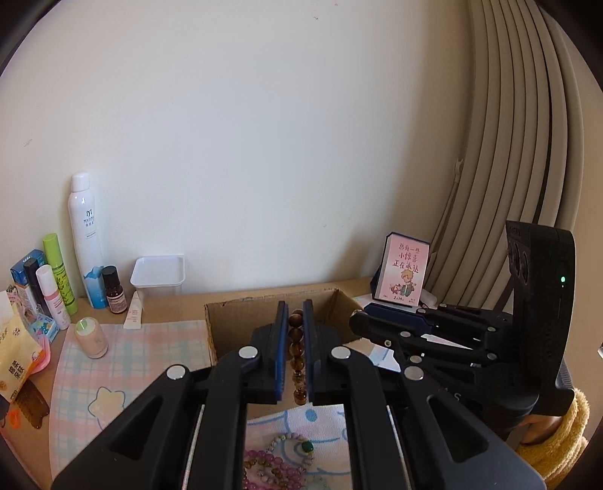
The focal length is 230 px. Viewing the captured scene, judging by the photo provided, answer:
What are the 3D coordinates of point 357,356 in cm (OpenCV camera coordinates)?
(2.0, 3.6, 7.4)

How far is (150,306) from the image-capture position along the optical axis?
13.73 inches

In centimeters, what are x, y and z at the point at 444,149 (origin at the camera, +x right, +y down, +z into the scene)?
(45.3, -32.2, 56.5)

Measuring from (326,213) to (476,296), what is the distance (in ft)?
1.576

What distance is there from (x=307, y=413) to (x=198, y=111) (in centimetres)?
46.1

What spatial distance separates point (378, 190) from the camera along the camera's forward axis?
1.710 ft

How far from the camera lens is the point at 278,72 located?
0.312 metres

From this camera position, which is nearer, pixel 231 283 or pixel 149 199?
pixel 149 199

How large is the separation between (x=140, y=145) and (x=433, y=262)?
0.816 meters

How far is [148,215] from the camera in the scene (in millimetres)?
331

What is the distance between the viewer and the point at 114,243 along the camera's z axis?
12.45 inches

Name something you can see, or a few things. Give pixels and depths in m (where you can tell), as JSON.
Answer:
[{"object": "brown bead bracelet", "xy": [296, 351]}, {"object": "purple bead bracelet", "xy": [264, 461]}, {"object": "white tub", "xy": [158, 273], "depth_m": 0.325}, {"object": "green bead", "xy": [307, 447], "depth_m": 0.191}, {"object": "small cup", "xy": [92, 337]}, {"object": "open cardboard box", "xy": [233, 320], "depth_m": 0.253}]

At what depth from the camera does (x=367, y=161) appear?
47.2cm

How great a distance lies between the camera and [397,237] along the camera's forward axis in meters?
0.487

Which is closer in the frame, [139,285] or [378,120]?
[139,285]

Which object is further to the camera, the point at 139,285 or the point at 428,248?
the point at 428,248

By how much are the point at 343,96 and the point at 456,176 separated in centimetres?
50.8

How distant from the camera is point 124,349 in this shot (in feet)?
0.816
